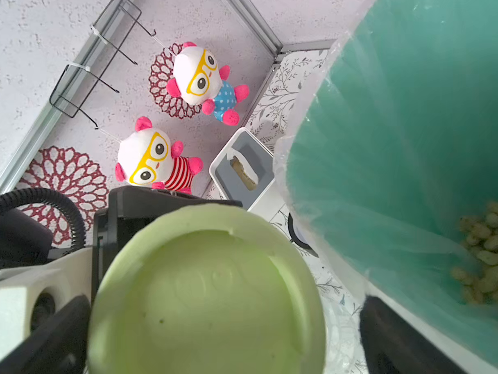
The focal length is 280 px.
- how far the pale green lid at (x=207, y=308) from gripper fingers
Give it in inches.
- 0.5 inches
